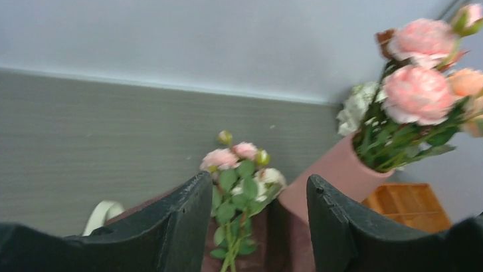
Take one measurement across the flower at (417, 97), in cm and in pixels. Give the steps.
True size ≈ 6.1 cm
Edges: (415, 122), (421, 67)
Apparent size = sqrt((421 - 415)^2 + (122 - 67)^2) = 55 px
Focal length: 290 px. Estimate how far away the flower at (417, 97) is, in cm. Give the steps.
Depth = focal length * true size / apparent size = 290 * 6.1 / 55 = 32.2 cm
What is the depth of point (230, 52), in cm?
71.7
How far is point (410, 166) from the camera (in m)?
0.888
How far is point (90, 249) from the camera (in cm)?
4.5
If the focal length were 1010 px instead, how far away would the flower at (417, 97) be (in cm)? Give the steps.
Depth = focal length * true size / apparent size = 1010 * 6.1 / 55 = 112.0 cm
